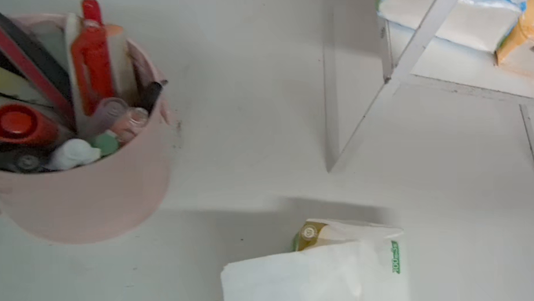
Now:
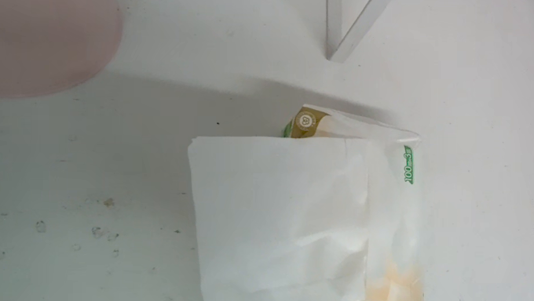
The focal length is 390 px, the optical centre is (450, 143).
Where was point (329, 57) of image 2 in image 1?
[329, 169]
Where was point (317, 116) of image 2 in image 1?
[318, 227]
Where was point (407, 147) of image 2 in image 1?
[393, 242]
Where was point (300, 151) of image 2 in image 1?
[304, 260]
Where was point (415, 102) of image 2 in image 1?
[405, 196]
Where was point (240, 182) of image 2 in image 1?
[259, 293]
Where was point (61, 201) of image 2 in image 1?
out of view
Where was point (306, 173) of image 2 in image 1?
[310, 277]
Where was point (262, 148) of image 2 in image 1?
[274, 263]
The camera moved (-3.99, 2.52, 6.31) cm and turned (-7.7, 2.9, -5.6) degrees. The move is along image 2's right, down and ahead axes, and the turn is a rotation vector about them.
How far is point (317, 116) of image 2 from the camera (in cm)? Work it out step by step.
In image 1: (318, 227)
Lens distortion: small, but non-square pixels can throw off triangulation
Depth ≈ 24.4 cm
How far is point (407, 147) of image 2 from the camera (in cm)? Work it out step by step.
In image 1: (393, 242)
Lens distortion: small, but non-square pixels can throw off triangulation
Depth ≈ 27.6 cm
